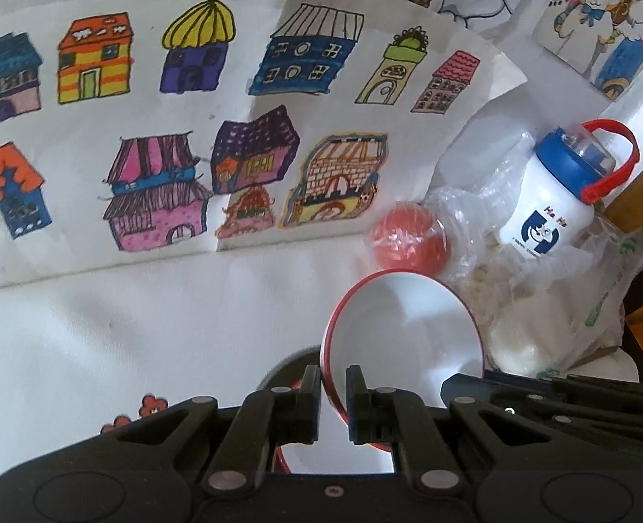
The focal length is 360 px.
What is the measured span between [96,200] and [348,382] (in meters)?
0.194

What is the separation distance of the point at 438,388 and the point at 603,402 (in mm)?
92

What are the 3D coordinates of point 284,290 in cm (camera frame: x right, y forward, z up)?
(-3.0, 29.6, -2.4)

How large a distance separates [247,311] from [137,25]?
0.699 ft

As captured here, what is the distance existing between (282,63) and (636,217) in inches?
20.64

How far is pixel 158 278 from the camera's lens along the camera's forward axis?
265 millimetres

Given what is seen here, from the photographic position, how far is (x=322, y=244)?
13.09 inches

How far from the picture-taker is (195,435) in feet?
0.251

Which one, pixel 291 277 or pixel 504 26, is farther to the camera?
pixel 291 277

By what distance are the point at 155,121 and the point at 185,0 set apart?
0.073 meters

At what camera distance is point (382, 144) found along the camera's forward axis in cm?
27.3

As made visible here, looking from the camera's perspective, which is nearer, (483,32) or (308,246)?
(483,32)

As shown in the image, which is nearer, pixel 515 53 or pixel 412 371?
pixel 412 371

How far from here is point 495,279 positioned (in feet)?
1.020

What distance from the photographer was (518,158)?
314 millimetres

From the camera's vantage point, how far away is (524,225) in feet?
1.053

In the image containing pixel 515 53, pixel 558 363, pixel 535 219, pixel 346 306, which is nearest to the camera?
pixel 346 306

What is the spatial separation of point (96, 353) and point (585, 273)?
0.410 m

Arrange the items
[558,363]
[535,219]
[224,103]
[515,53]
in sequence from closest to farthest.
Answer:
[224,103], [515,53], [558,363], [535,219]

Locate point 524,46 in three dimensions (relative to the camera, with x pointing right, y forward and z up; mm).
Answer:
(155, 214, 172)

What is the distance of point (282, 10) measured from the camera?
152 millimetres

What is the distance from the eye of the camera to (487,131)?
0.980 ft

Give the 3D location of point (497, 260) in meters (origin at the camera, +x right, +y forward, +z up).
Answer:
(0.168, 0.319, 0.004)
